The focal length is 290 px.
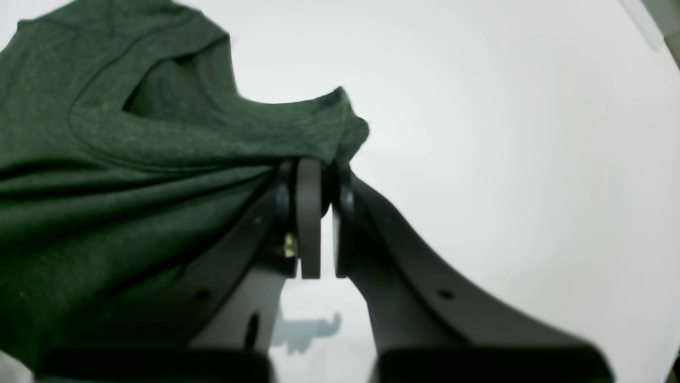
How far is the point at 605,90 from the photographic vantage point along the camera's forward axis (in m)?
0.29

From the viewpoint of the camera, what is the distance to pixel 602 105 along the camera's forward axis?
29.2 cm

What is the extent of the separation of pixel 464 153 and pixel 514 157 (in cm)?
5.2

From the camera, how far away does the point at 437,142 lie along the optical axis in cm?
24.9

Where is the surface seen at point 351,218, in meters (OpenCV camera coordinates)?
(0.004, 0.008, 0.089)

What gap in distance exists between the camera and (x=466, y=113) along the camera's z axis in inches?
10.15

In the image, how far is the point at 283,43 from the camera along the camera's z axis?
223 mm

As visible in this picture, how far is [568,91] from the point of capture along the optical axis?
28.3 cm

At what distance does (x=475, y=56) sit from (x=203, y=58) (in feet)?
0.76

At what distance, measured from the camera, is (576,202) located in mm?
277

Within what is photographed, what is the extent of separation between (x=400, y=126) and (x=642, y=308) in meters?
0.32

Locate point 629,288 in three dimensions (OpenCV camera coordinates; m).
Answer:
(0.292, 0.097, 0.288)

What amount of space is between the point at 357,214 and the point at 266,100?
0.16 m

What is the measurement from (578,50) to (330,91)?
10.39 inches

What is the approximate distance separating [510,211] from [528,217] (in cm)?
2.0

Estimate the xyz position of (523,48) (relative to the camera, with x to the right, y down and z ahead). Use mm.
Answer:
(175, -137, 276)

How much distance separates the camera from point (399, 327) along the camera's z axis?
0.227 ft

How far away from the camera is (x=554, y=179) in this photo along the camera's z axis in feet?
0.89
